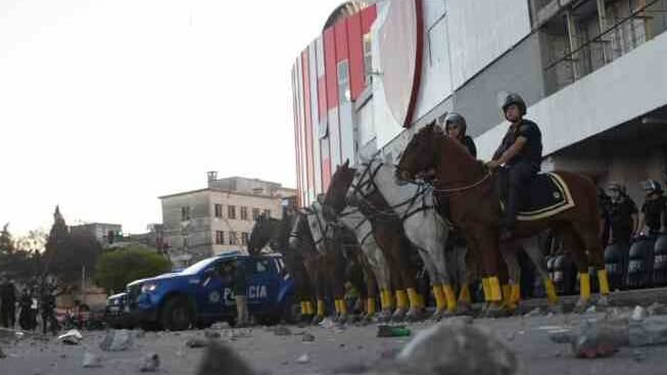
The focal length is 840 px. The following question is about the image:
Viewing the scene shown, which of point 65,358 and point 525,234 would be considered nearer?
point 65,358

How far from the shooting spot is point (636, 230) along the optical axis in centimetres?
1667

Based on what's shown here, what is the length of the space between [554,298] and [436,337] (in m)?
7.85

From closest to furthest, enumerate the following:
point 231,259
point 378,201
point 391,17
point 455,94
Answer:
point 378,201 < point 231,259 < point 455,94 < point 391,17

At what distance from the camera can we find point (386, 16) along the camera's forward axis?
32372mm

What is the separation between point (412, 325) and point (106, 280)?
65828mm

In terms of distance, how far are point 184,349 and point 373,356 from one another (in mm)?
2937

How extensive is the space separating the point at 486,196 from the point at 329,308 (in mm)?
8112

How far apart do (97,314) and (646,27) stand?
23.9m

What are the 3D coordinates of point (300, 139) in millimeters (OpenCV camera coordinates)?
(-1903, -2838, 49655)

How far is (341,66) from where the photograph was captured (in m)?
41.5

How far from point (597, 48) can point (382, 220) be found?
32.7 ft

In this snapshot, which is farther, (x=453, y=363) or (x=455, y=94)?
(x=455, y=94)

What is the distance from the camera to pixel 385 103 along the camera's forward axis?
32720 mm

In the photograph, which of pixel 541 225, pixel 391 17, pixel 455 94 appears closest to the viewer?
pixel 541 225

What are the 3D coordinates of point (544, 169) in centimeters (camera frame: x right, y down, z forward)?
(515, -45, 2001)

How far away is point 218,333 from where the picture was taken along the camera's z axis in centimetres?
1149

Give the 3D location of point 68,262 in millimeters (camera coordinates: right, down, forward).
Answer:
(-22130, 6264, 72202)

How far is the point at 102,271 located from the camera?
237ft

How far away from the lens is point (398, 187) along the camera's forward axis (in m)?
11.1

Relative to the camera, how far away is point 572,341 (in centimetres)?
427

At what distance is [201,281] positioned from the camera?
18.3 m

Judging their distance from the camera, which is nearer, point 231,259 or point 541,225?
point 541,225
